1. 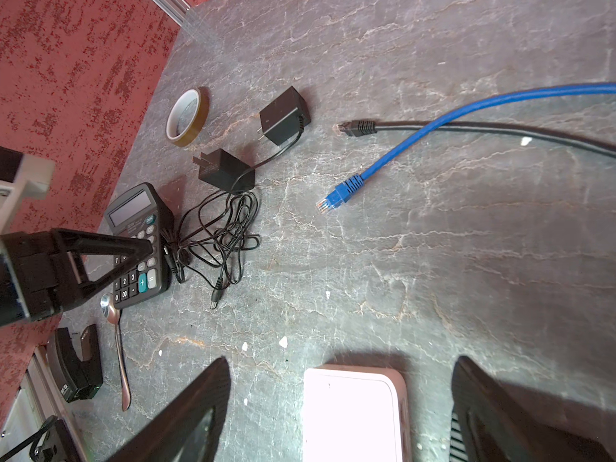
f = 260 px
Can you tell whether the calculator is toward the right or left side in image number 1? Left.
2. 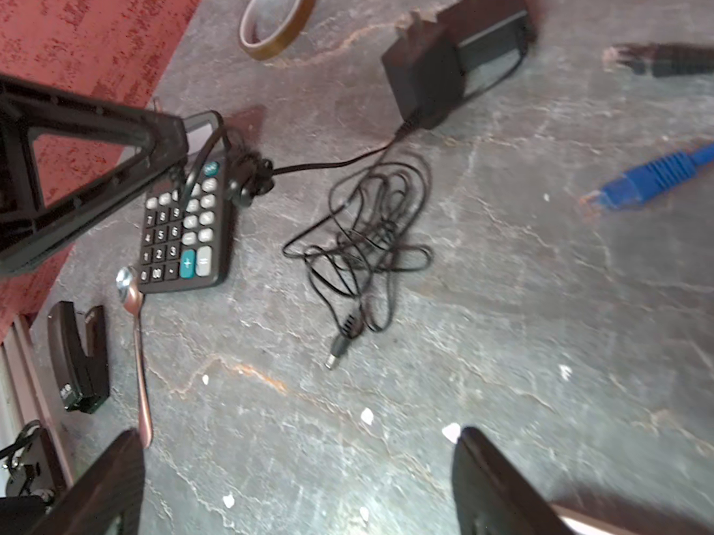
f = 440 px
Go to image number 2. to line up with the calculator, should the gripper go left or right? Left.
